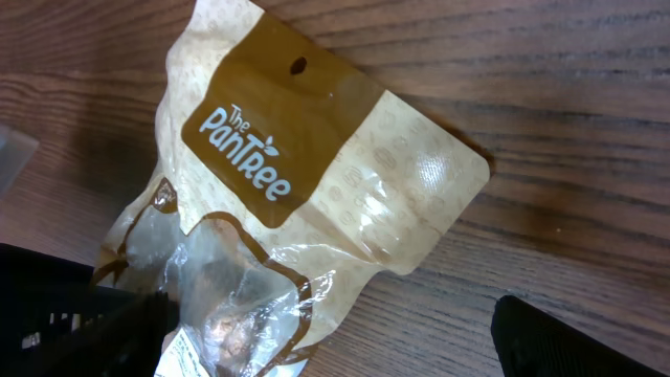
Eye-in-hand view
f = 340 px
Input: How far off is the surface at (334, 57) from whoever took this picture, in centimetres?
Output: Roughly 13.6cm.
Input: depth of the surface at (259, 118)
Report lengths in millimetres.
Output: Estimated at 140mm.
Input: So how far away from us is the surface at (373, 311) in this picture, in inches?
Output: Close to 5.8in.
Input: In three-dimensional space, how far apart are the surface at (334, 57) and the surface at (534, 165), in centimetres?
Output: ~8.3cm
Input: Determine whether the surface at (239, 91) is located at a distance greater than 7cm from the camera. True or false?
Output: true
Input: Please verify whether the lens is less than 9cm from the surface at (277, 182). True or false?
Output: false
